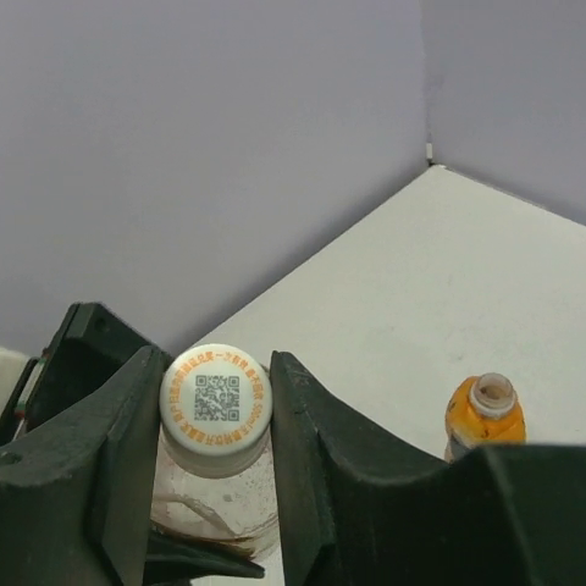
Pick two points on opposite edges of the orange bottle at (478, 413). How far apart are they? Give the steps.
True size ≈ 6.0 cm
Opposite edges: (444, 423), (519, 403)
Size in the image = √((519 − 444)² + (423 − 403)²) = 78 px
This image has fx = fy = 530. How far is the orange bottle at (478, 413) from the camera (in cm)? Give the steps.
Distance from the camera = focal length × true size / size in the image = 530 × 6.0 / 78 = 40.8 cm
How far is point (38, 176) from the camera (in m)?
0.56
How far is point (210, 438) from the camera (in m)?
0.12
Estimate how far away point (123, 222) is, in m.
0.65
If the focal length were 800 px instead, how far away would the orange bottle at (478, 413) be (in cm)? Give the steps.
Distance from the camera = focal length × true size / size in the image = 800 × 6.0 / 78 = 61.5 cm
